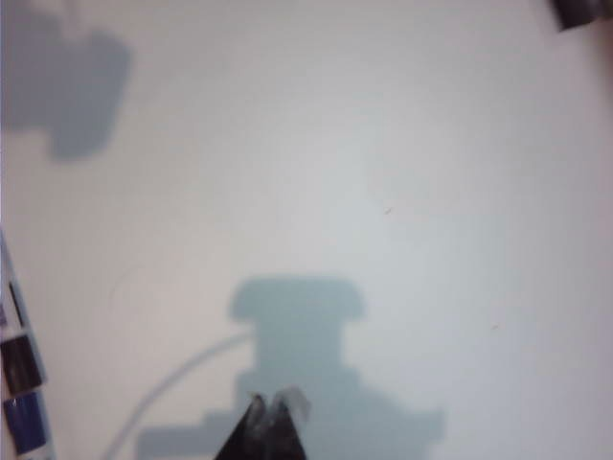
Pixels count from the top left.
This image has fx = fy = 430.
Camera distance of the surface at (x=254, y=284), in cm? Tell me briefly.
Roughly 30.0 centimetres from the viewpoint.
Q: distance between the surface at (x=254, y=284) and the surface at (x=459, y=384), in cm? Tell me briefly.
Around 16.4 centimetres.
How long would a straight line from the surface at (x=530, y=402) to the surface at (x=245, y=41) be, in cm? Tell me briefly.
Best guess: 34.0 centimetres.
If I drew a straight line from the surface at (x=290, y=308) to the surface at (x=377, y=148), how long would it be, in cm? Tell me briefly.
It's about 13.8 centimetres.
depth from camera for the surface at (x=290, y=308)
I need it in cm. Tell me briefly.
Somewhere near 30.2 centimetres.
The surface at (x=377, y=148) — depth, in cm? Tell me briefly.
That's 33.4 centimetres.
Under 20 centimetres from the camera, the surface at (x=245, y=41)? Write 1 for yes and 0 for no.
0
